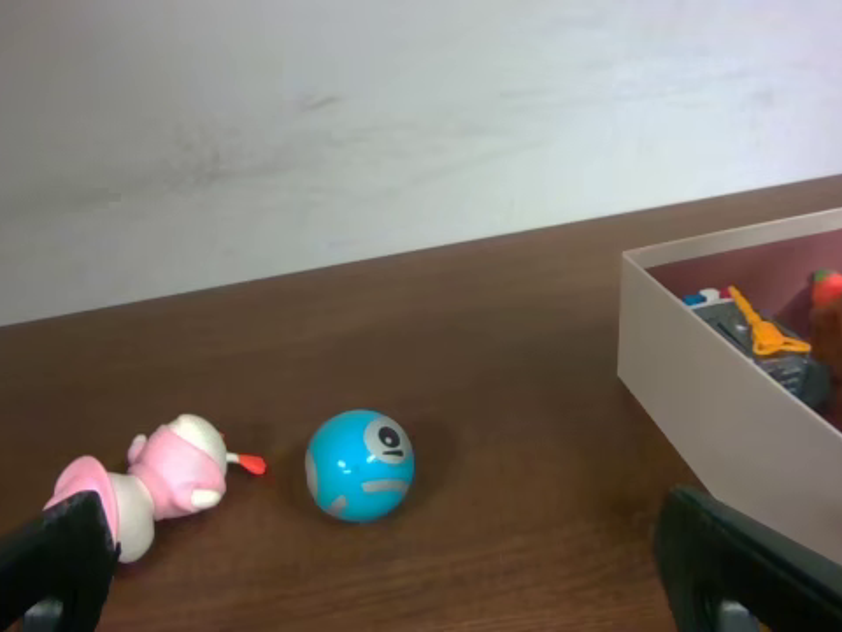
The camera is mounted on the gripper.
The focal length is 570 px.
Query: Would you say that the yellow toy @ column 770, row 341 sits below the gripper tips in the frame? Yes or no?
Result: No.
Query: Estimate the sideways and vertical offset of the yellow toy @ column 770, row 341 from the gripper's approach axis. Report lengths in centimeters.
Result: Right by 18.4 cm, down by 5.8 cm.
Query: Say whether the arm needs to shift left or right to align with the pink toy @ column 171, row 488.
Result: Left.
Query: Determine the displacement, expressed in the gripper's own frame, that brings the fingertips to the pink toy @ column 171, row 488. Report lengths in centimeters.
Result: Left by 12.3 cm, down by 15.5 cm, forward by 17.4 cm.
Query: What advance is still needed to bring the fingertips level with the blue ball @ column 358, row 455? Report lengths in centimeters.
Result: 15.7 cm.
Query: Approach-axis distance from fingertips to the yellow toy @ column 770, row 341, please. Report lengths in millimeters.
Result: 169 mm.
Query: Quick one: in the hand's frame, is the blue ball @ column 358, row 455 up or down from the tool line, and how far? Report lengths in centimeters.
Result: Down by 11.7 cm.
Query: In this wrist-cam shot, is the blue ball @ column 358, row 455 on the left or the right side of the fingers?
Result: Left.
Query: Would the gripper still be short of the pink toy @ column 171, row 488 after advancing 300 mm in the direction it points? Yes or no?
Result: No.
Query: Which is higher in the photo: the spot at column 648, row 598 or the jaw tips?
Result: The jaw tips.
